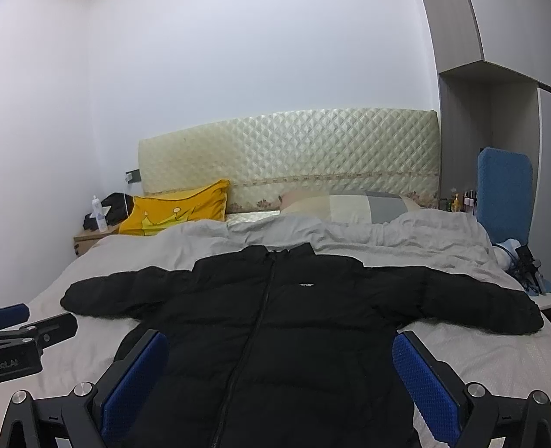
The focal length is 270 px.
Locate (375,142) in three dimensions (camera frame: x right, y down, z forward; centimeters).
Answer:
(50.5, -42.7, 125.7)

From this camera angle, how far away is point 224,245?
36.30 inches

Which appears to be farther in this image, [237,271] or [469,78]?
[469,78]

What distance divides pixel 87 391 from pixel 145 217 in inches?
55.74

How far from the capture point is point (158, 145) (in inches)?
57.56

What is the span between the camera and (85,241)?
136.8cm

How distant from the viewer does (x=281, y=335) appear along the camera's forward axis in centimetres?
46.7

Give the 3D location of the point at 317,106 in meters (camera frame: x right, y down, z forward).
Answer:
(0.218, -0.636, 1.326)

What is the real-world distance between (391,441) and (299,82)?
1.49 metres

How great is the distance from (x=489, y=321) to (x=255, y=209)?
1231mm

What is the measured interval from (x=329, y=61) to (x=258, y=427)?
5.030ft

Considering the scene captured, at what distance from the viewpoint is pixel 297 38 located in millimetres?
1222

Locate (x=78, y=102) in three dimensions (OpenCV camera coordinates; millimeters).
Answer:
(-1387, -913, 1370)

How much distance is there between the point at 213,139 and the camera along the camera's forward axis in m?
1.40

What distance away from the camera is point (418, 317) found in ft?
1.63

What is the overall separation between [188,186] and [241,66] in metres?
0.76

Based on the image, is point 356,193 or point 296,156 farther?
point 296,156

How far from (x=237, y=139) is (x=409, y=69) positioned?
41.16 inches

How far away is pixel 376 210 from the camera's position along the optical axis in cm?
105.7

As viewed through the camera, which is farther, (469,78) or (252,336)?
(469,78)

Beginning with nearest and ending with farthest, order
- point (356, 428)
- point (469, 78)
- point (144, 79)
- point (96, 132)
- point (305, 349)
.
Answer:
point (356, 428), point (305, 349), point (469, 78), point (144, 79), point (96, 132)

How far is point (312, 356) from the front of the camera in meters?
0.41

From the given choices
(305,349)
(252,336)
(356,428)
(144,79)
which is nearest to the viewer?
(356,428)
